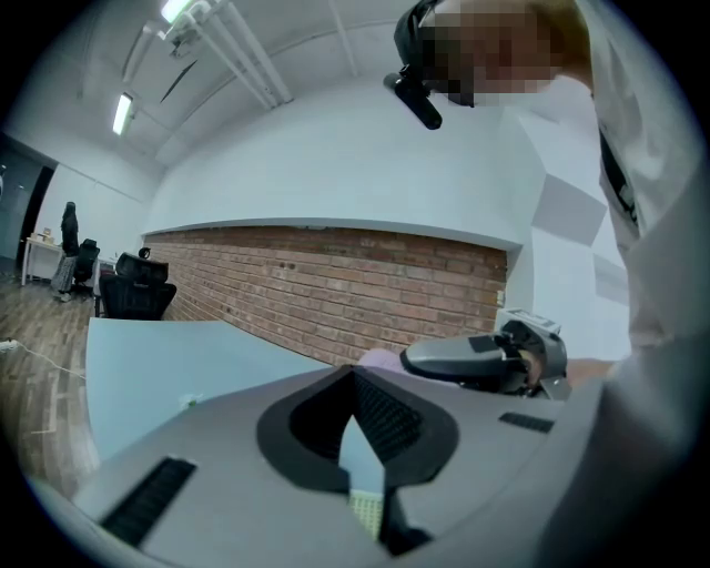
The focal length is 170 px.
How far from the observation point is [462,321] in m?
0.634

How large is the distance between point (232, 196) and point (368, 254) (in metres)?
1.037

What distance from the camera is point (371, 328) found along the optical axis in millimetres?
726

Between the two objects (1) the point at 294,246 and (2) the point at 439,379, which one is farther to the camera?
(1) the point at 294,246

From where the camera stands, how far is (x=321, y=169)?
765 mm

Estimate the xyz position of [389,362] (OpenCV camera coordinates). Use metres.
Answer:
(0.028, 0.062, 0.123)

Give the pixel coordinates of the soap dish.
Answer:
(365, 511)

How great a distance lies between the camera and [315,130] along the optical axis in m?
0.841

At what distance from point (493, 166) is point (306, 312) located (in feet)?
3.791

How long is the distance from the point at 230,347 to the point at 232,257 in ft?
2.247

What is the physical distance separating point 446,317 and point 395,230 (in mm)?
435

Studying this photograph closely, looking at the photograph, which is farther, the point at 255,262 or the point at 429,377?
the point at 255,262

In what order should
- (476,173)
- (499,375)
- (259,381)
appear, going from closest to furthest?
(499,375) < (259,381) < (476,173)

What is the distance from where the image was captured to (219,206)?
965 millimetres

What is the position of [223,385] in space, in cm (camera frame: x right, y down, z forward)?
(-38.5, 30.1, 37.2)

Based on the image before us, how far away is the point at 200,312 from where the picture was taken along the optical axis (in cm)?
105.9

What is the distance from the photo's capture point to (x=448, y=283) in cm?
67.1

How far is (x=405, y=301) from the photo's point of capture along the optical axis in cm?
70.8
